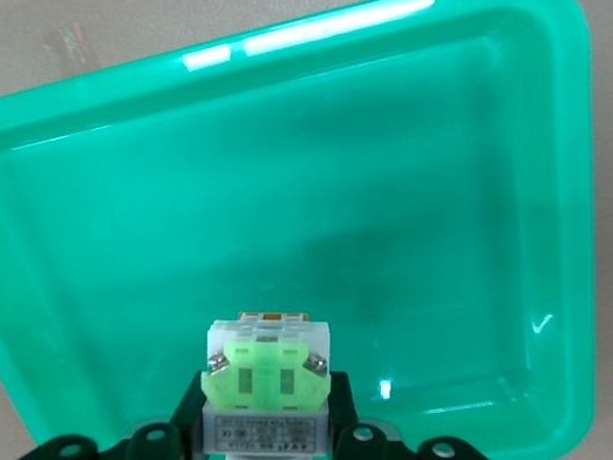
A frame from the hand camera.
Depth to the surface at (46, 191), please. Give it in meters. No need to be exact.
about 0.25 m
What's the as-the-crow-flies distance from the surface at (283, 223) to the surface at (185, 42), in meters? No need to be exact.
about 0.10 m
So how far away from us is the surface at (185, 42) in this picture, in meters? No need to be exact.
about 0.22 m
Please report the distance between the lens and the surface at (552, 194). Give it in meters. No need to be exact.
about 0.22 m
The surface at (276, 318) or the surface at (284, 428), farther from camera?
the surface at (276, 318)
Give the depth of the surface at (58, 310) relative to the camera. Give it in meters. No need to be exact.
about 0.28 m
